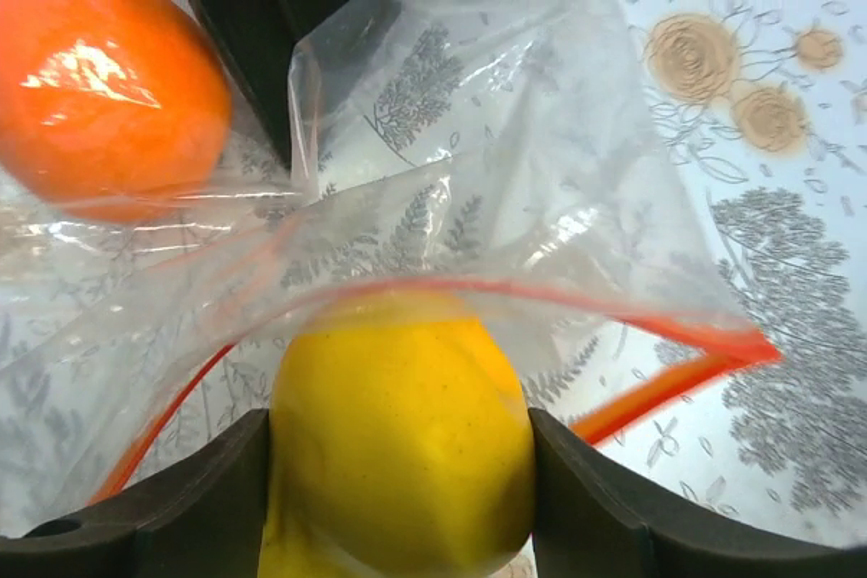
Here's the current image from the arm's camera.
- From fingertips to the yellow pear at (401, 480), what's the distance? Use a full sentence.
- The distance from the fingertips to the yellow pear at (401, 480) is 37mm.
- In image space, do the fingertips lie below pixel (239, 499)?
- No.
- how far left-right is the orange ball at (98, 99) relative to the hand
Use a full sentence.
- Measured sideways from the fingers, the position of the orange ball at (98, 99) is 83mm left.
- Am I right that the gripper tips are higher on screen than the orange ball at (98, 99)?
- No.
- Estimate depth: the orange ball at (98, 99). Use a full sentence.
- Measured from the camera, the orange ball at (98, 99) is 153mm away.
